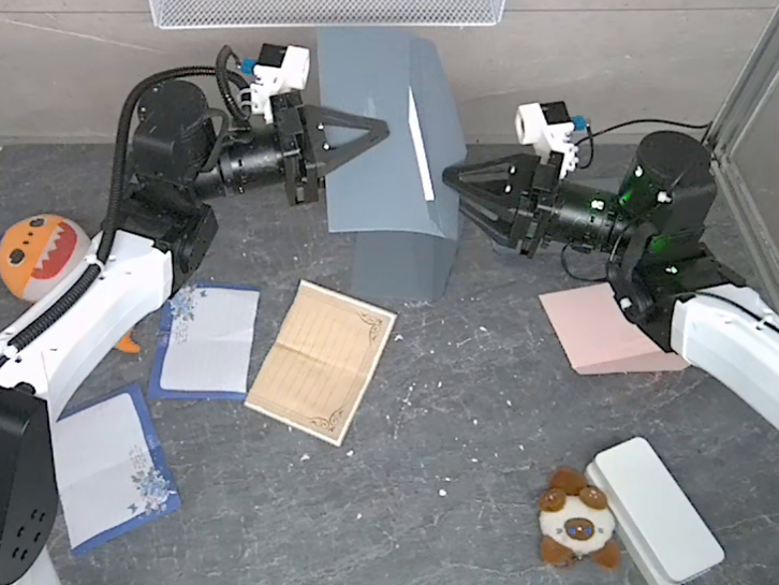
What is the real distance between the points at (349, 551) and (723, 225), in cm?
72.1
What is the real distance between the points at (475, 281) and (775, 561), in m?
0.453
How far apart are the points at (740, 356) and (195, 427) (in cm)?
60.5
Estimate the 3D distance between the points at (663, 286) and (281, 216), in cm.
60.3
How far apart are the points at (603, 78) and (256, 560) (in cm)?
82.8
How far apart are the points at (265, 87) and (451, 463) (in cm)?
48.9
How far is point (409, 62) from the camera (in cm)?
75.8
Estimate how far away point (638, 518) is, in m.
0.814
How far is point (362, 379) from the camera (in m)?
0.975
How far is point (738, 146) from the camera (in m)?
1.257
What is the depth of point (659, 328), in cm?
63.7
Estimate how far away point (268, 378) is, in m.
0.967
